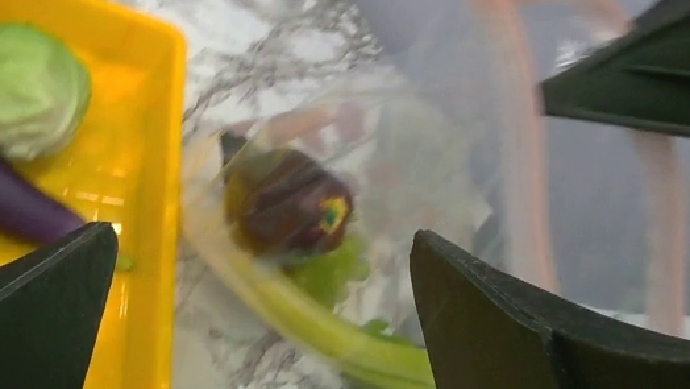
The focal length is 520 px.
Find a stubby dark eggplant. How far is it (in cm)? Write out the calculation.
Location: (283, 201)
Edges: (224, 196), (352, 210)
Apparent size = √((352 - 224)² + (210 - 196)²) = 129 px
Real size ≈ 8.7 cm
Depth = focal length · real size / apparent size = 520 · 8.7 / 129 = 35.1 cm
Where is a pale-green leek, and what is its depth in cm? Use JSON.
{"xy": [316, 323], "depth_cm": 32.4}
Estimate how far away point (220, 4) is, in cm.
61.3
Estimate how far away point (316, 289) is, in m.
0.343
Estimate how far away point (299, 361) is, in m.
0.479
